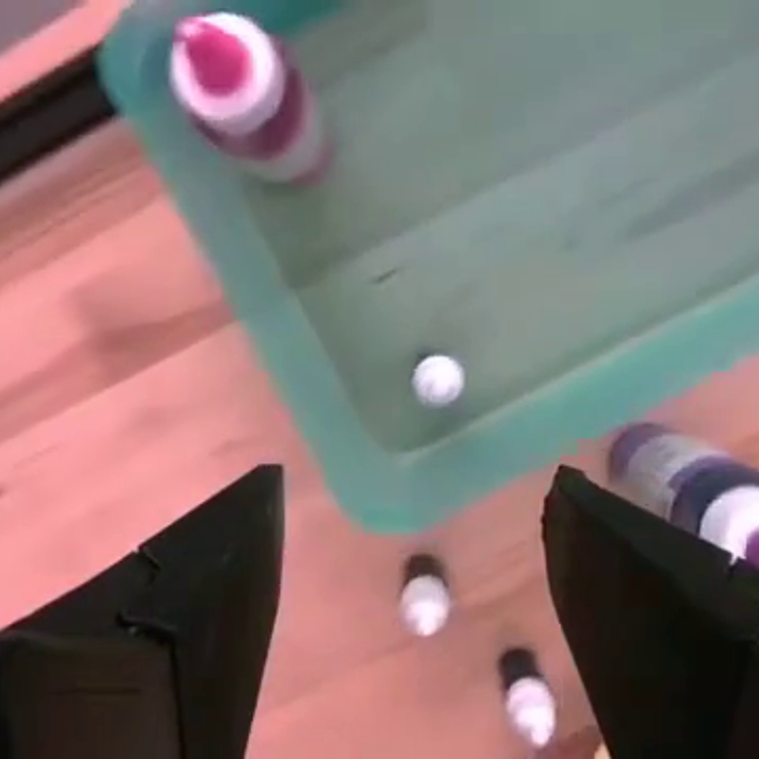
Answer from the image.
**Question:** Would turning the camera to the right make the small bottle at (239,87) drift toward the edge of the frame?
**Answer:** yes

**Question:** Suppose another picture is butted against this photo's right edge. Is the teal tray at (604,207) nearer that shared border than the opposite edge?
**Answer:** yes

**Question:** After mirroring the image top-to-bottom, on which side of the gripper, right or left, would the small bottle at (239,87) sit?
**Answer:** left

